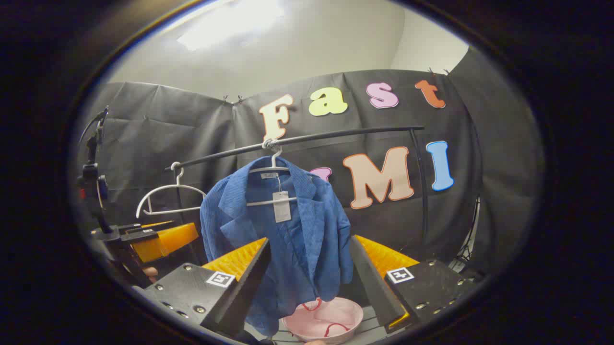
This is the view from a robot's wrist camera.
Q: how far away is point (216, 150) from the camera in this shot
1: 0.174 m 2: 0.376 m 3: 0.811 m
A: 3: 0.811 m
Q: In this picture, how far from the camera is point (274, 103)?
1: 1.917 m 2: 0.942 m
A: 2: 0.942 m
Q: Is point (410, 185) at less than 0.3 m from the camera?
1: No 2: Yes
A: 1: No
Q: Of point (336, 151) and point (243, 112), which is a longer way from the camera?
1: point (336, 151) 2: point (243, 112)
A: 2: point (243, 112)
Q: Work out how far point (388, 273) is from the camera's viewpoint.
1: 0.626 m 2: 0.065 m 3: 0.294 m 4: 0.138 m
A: 2: 0.065 m
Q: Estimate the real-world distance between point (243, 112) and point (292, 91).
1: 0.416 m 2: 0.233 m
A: 1: 0.416 m
